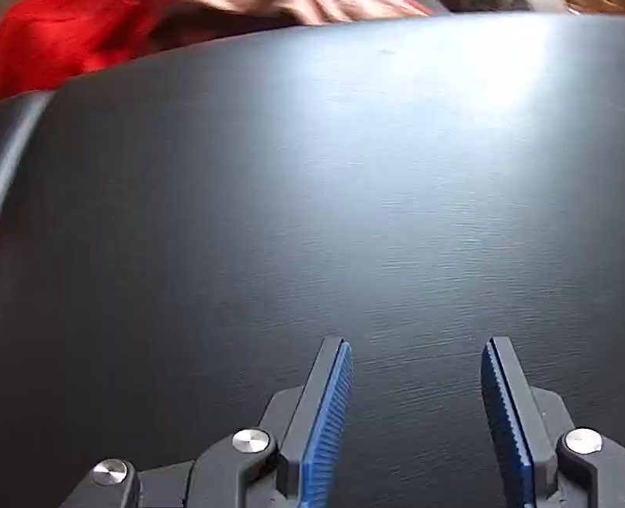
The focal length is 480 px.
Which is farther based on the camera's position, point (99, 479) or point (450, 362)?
point (450, 362)

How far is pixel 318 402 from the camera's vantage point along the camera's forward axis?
3.69 inches

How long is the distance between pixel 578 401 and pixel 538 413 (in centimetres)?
12.7

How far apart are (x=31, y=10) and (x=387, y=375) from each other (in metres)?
0.772

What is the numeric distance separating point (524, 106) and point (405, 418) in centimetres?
24.9

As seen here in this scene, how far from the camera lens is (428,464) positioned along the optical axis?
0.571 ft

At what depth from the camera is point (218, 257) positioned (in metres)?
0.252

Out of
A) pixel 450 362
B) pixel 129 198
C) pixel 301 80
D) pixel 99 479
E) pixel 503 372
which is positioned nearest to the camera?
pixel 99 479

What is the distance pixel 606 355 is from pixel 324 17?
0.456 m

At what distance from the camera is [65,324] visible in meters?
0.233

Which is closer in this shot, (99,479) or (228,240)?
(99,479)

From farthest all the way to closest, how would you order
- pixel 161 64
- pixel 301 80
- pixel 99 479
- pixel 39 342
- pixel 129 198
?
1. pixel 161 64
2. pixel 301 80
3. pixel 129 198
4. pixel 39 342
5. pixel 99 479

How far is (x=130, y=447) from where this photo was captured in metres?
0.190

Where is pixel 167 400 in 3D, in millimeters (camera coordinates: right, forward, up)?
(-68, 203, -65)

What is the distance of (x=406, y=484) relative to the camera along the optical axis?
0.170 metres

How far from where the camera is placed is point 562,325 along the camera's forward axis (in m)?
0.203

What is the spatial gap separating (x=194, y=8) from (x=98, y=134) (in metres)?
0.264

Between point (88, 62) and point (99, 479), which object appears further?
point (88, 62)

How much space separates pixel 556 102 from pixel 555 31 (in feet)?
0.473

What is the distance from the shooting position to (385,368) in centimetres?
20.3

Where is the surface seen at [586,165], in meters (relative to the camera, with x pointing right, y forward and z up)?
(0.177, 0.271, 0.058)

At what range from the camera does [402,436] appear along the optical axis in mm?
183

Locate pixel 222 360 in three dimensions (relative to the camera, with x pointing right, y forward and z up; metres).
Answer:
(-0.042, 0.214, -0.049)
